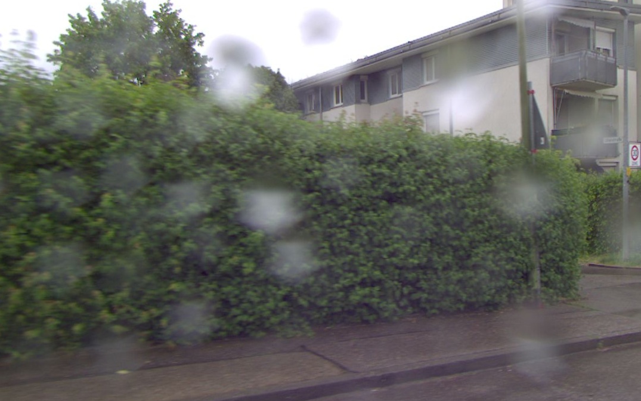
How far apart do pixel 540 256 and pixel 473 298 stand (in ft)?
4.25

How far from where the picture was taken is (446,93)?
26662 mm

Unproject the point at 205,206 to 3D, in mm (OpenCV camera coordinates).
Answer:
(-1119, 56, 5830)

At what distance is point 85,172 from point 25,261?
0.86m

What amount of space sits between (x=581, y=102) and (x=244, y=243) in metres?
21.8

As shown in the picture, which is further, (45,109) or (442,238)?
(442,238)

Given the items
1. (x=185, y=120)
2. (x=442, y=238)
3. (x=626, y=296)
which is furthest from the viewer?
(x=626, y=296)

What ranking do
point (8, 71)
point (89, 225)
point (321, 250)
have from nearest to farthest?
point (8, 71) < point (89, 225) < point (321, 250)

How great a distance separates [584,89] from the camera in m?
22.6

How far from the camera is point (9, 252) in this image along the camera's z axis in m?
5.01

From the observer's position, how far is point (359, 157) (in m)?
6.55

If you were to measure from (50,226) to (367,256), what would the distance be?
3179 mm

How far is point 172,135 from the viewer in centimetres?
562

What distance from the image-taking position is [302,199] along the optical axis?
6259mm

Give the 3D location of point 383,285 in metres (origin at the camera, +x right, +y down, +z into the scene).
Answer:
(0.73, 0.94, 6.72)

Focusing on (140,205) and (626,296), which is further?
(626,296)

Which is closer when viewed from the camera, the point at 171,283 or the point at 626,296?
the point at 171,283

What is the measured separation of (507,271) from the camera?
7.76 m

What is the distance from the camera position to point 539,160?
8.09 m

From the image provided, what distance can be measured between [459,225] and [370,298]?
5.11ft

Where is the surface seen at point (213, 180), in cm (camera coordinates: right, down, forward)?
(-103, -19, 579)

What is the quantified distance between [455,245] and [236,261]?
2849mm

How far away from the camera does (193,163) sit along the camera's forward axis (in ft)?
18.8
